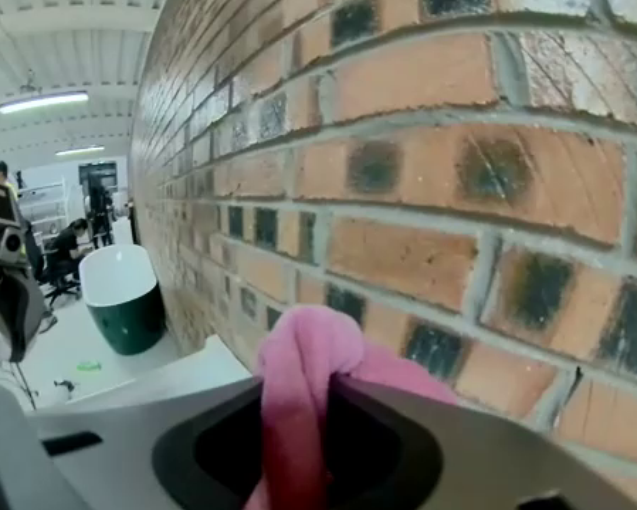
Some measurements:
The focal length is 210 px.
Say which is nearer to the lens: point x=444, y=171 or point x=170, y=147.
point x=444, y=171

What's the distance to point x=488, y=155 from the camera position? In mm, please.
94 mm

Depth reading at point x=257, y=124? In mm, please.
220 mm

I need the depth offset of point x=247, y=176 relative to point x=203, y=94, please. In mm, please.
-64 mm

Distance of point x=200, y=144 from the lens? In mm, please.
347 mm

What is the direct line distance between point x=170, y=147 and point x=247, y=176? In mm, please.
505 mm

